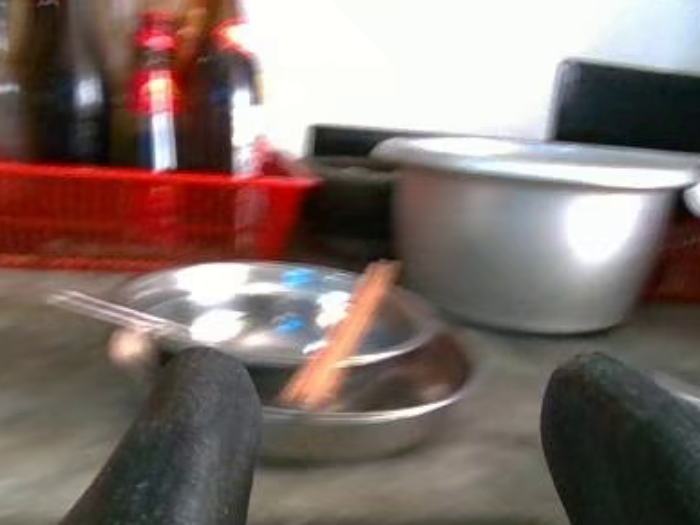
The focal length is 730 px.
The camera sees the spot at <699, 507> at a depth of 6.3 centimetres.
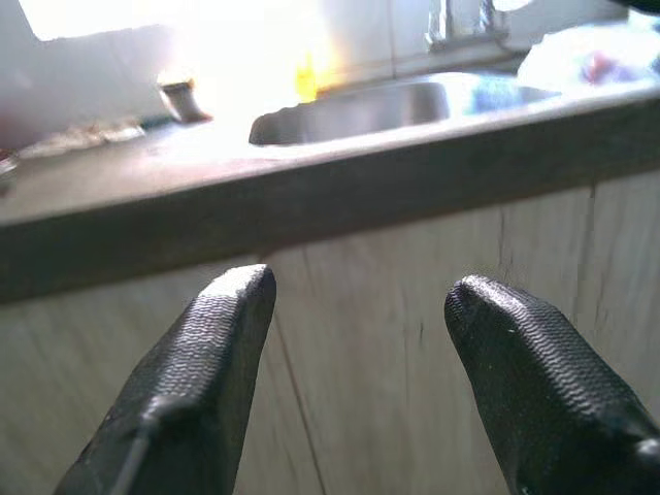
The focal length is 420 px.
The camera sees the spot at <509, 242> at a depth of 49.6 centimetres.
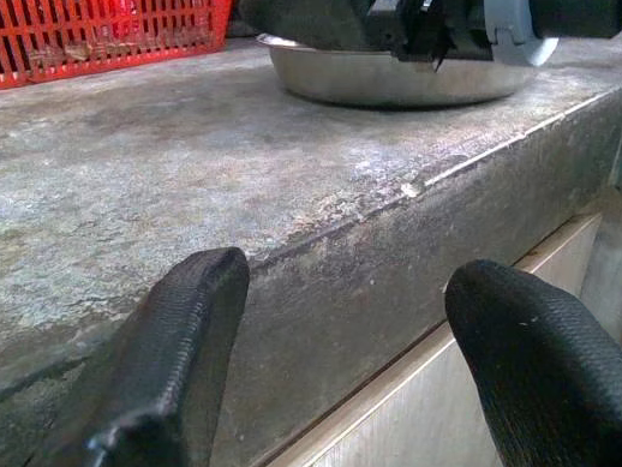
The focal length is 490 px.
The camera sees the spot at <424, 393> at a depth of 23.5 centimetres.
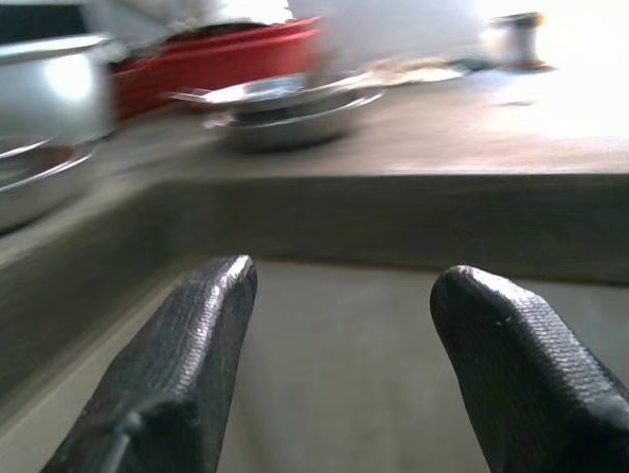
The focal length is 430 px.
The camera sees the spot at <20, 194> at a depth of 32.2 centimetres.
